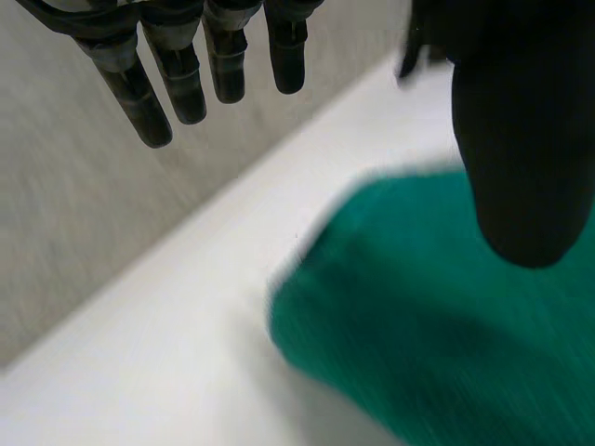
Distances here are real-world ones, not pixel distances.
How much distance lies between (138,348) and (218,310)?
0.101 m

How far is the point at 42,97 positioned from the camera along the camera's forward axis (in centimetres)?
53.4

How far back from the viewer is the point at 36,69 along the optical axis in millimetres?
527

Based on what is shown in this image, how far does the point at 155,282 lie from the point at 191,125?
29.5 centimetres

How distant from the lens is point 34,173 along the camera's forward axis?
0.543 meters

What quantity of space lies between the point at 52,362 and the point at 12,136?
0.327m

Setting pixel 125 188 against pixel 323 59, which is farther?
pixel 323 59

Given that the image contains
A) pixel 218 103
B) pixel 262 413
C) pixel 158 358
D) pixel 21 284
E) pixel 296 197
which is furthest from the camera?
pixel 218 103

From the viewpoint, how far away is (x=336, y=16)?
0.766 metres

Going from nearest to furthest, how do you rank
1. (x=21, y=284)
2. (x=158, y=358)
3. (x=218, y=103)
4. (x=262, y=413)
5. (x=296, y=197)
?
1. (x=262, y=413)
2. (x=158, y=358)
3. (x=296, y=197)
4. (x=21, y=284)
5. (x=218, y=103)

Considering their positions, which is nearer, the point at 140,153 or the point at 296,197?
the point at 296,197

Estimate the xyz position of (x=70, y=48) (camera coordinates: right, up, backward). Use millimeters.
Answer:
(-343, 267, -543)

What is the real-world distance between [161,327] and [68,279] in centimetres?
30.2

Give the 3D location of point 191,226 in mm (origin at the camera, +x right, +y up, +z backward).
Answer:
(-184, 0, -626)

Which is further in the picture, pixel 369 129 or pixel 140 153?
pixel 140 153

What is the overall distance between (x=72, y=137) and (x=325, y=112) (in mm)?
459

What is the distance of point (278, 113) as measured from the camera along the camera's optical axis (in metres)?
0.733

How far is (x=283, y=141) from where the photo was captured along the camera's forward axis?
74.7 cm

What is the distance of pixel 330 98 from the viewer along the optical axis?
31.08 inches

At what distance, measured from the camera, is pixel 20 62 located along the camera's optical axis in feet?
1.694

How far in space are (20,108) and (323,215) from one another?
47.5 centimetres

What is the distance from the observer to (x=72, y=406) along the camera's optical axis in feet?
1.166

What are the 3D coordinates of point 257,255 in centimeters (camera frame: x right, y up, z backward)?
(-4.5, -3.3, -39.9)
